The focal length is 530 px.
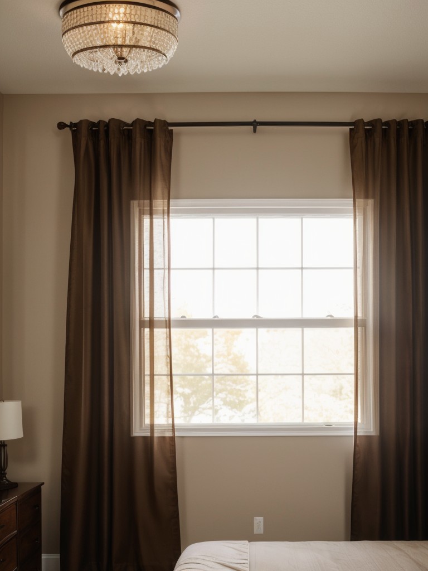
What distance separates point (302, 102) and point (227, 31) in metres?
0.93

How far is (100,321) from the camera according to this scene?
3.29m

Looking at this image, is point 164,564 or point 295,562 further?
point 164,564

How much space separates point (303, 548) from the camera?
7.70ft

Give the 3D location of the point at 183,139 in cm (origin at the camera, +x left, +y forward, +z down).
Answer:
(20, 346, -96)

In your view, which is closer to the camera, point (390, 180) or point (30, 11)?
point (30, 11)

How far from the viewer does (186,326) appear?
3.47 m

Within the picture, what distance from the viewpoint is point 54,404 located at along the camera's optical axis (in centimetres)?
339

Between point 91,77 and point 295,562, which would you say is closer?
point 295,562

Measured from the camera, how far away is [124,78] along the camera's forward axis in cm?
324

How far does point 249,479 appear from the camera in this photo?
3334 millimetres

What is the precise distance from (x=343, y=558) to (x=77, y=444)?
1693mm

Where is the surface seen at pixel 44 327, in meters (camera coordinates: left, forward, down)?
(1.10, 3.42, 0.27)

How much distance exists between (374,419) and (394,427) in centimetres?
13

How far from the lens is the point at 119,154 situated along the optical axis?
335 centimetres

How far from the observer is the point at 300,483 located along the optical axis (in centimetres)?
333

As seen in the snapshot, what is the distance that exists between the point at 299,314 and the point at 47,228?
1754 millimetres

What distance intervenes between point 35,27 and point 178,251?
1532mm

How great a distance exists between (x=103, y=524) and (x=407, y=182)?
111 inches

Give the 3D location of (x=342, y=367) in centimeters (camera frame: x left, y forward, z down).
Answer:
(-84, 347, 54)

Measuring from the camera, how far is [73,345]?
327 cm
